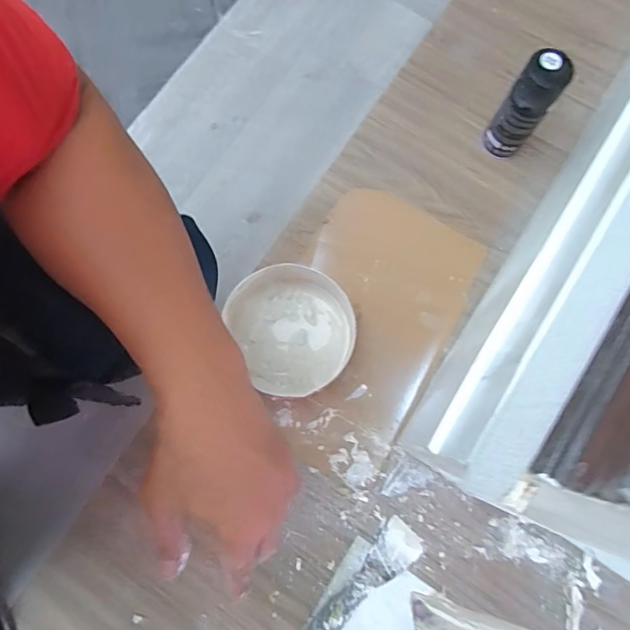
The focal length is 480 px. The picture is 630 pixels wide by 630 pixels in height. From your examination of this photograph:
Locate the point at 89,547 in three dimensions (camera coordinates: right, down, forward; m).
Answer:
(-0.294, 0.305, 0.631)

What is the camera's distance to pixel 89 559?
62.8 cm

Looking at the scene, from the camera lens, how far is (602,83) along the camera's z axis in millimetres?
801

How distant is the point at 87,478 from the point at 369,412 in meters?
0.39

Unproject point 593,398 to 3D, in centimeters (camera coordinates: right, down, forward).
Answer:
(16.2, 4.9, 27.6)

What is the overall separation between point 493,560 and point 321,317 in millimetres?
400

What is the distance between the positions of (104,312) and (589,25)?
93.2 centimetres

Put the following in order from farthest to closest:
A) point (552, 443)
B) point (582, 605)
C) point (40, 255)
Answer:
1. point (582, 605)
2. point (40, 255)
3. point (552, 443)

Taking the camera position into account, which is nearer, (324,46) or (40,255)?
(40,255)

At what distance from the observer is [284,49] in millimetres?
801

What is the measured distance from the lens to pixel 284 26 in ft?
2.65

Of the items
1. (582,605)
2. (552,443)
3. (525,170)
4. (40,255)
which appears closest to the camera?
(552,443)

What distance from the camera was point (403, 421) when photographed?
0.68 metres

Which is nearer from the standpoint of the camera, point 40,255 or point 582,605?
point 40,255

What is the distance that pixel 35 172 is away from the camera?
29.8 centimetres

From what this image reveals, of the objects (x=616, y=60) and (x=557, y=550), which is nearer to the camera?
(x=557, y=550)

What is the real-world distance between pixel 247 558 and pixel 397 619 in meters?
0.44

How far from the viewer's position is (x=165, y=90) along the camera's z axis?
0.78 m

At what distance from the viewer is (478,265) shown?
72.4cm

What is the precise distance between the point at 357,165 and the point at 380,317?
24.8 cm

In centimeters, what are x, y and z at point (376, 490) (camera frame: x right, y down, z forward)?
(8.5, 24.3, 65.9)

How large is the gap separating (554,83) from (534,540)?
602 mm

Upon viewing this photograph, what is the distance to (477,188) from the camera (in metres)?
0.75
